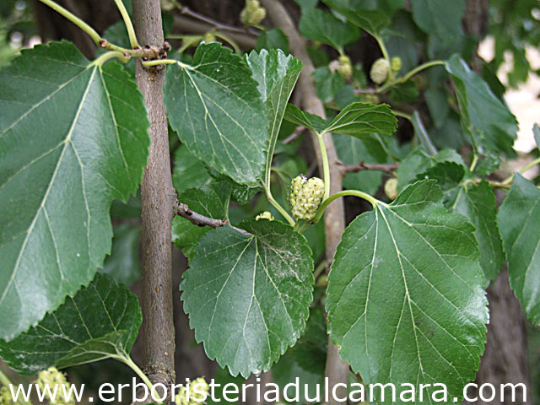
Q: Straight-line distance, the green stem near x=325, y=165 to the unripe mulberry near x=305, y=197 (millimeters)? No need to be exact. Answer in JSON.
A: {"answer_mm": 21}
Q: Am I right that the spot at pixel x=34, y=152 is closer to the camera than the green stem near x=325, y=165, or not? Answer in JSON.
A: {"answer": true}
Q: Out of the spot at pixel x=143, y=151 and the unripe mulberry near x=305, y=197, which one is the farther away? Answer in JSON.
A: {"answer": "unripe mulberry near x=305, y=197"}
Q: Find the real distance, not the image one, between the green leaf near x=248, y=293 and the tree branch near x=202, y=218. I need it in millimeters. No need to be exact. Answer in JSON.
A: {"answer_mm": 34}
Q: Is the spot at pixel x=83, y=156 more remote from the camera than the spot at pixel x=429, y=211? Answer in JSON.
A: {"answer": false}
